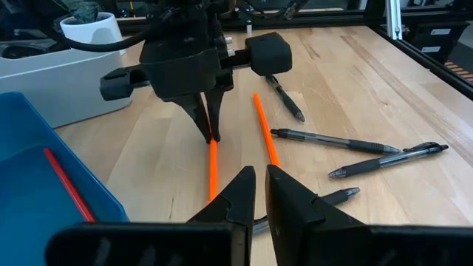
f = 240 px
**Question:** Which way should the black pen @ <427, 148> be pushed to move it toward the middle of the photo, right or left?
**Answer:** left

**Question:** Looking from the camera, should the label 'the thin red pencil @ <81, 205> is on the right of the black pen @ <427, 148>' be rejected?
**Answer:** yes

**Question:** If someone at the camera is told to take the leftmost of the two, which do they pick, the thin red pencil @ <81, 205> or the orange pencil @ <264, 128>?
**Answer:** the thin red pencil

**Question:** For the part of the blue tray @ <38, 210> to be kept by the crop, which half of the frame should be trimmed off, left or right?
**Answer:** right

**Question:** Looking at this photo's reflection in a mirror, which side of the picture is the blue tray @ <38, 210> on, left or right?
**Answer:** right

